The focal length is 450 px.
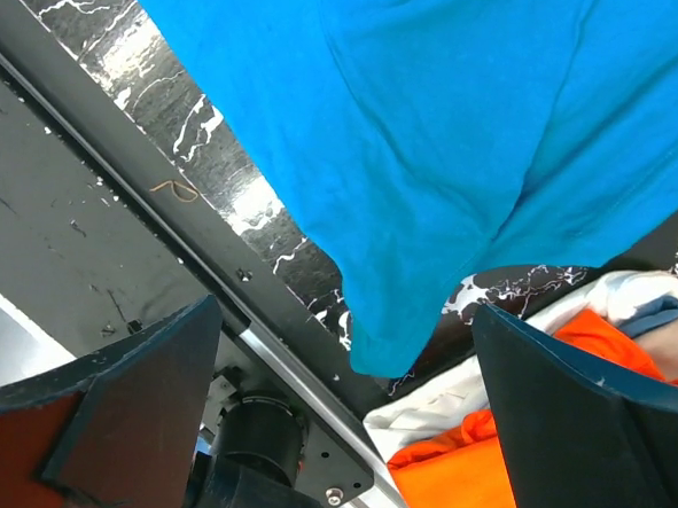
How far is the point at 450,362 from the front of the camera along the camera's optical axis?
0.33m

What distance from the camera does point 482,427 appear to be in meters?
0.28

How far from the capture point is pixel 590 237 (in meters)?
0.28

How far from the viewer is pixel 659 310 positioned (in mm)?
286

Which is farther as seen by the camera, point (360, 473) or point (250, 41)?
point (360, 473)

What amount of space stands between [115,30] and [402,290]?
230mm

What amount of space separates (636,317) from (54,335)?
15.91 inches

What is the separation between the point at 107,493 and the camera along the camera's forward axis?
0.08 metres

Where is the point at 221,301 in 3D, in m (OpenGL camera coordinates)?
(-0.083, -0.034, -0.323)

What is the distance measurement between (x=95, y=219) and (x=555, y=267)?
0.31 m

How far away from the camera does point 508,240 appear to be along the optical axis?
0.28 metres

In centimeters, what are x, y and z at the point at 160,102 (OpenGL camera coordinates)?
(-11.0, 9.3, -27.8)

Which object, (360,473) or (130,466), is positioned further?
(360,473)

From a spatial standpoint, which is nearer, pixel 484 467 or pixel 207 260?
pixel 484 467

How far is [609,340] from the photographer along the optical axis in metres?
0.28

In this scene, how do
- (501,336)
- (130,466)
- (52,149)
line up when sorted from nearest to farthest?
(130,466) → (501,336) → (52,149)

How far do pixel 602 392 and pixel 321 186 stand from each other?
0.733 ft

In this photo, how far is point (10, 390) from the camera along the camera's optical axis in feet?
0.25

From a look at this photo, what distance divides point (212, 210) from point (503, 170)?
18.9 centimetres

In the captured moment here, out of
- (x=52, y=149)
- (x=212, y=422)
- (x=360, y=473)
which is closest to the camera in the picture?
(x=52, y=149)

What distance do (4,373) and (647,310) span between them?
0.46m

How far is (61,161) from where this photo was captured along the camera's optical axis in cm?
29.1

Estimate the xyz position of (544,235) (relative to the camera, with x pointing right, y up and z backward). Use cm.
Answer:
(13.2, 1.2, -28.6)
